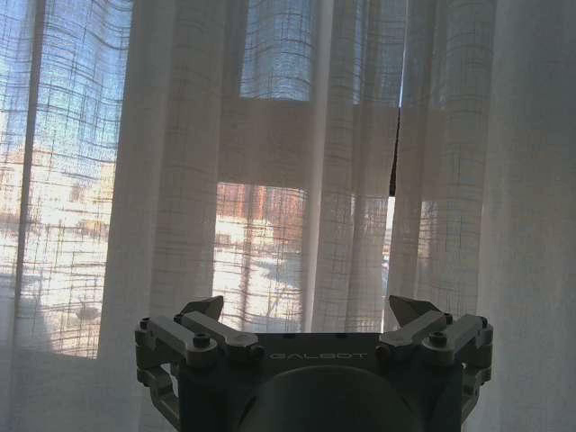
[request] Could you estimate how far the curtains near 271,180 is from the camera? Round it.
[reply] Approximately 102 cm.
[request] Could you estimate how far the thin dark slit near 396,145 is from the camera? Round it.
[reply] Approximately 105 cm.
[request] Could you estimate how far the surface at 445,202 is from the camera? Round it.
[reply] Approximately 92 cm.
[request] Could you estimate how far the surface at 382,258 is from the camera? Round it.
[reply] Approximately 105 cm.
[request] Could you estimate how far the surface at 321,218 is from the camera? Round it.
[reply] Approximately 102 cm.
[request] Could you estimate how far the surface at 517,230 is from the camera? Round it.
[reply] Approximately 100 cm.
